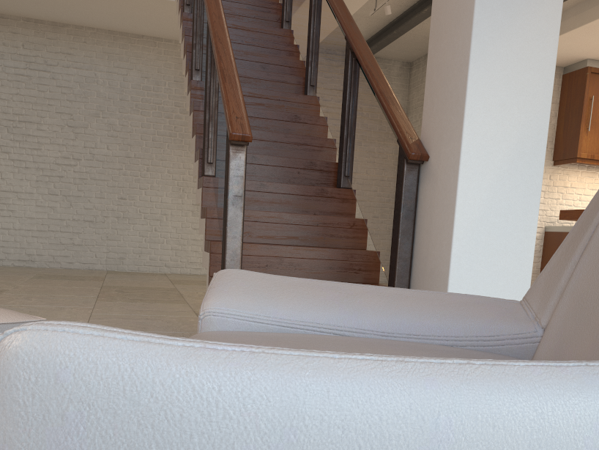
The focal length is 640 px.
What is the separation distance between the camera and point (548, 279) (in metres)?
1.16

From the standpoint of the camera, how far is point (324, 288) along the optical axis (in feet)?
4.30

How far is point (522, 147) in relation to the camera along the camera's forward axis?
9.99 ft

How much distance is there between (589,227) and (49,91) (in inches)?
311

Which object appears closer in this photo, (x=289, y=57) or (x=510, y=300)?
(x=510, y=300)

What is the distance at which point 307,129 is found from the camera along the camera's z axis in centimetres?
496

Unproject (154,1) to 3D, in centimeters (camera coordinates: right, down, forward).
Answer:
(-147, -224, 708)

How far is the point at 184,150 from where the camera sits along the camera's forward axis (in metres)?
8.44

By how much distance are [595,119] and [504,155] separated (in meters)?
5.39

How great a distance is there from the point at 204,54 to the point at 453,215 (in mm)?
2381

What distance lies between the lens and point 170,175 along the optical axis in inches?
330

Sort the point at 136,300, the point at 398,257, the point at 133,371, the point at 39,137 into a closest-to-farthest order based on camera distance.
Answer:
the point at 133,371 → the point at 398,257 → the point at 136,300 → the point at 39,137

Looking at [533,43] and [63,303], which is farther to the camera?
[63,303]

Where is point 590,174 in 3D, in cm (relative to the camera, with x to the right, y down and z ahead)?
(369, -63, 819)

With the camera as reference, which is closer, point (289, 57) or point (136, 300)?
point (136, 300)

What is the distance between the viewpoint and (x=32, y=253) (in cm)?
796

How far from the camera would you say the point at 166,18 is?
7617 millimetres

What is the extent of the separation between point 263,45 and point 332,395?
18.8ft

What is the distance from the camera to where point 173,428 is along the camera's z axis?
409 mm

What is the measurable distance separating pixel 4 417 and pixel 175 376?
12 centimetres

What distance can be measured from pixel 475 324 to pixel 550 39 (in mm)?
2324

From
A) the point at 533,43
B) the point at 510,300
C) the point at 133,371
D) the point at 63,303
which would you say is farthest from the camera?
the point at 63,303

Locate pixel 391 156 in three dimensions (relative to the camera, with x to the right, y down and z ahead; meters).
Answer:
(0.51, -0.37, 3.60)
